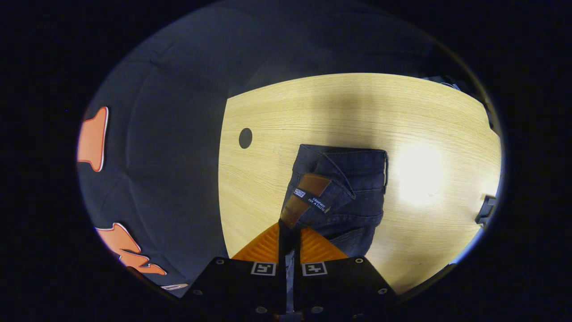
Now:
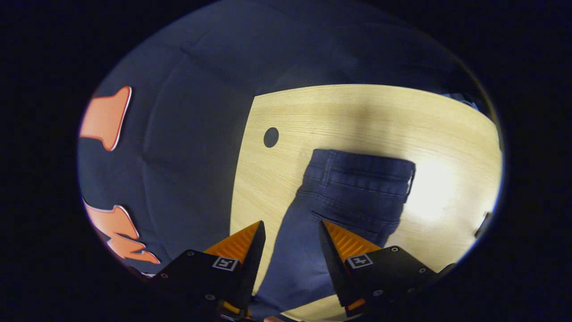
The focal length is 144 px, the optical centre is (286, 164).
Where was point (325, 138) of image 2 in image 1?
[296, 133]
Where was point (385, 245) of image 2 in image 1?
[374, 237]
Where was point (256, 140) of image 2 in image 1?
[232, 142]
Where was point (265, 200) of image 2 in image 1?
[248, 201]
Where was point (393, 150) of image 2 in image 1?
[368, 138]
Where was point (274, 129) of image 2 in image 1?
[247, 129]
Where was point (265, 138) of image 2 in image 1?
[240, 139]
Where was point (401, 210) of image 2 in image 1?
[382, 202]
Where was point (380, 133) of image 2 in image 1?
[354, 122]
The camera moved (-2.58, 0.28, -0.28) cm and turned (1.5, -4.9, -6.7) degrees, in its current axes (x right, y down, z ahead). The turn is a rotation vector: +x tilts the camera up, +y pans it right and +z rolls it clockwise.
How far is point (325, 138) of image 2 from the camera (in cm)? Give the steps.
Match in image 1: (296, 133)
Lens distortion: small
Without the rotation = (296, 133) rotated by (-1.5, 4.9, 6.7) degrees = (312, 139)
Parallax in x = 312 - 325 = -13 px
Pixels from centre = 312 - 286 = 26 px
Depth = (focal length × move right - pixels from centre × move ahead) / parallax = (144 × (-2.58) - 26 × (-0.28)) / (-13) = (-371.52 - (-7.28)) / (-13) = -364.24 / (-13) = 28.0 cm
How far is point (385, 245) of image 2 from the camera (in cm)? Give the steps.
Match in image 1: (374, 237)
Lens distortion: too large to triangulate
Estimated depth ≈ 16.5 cm
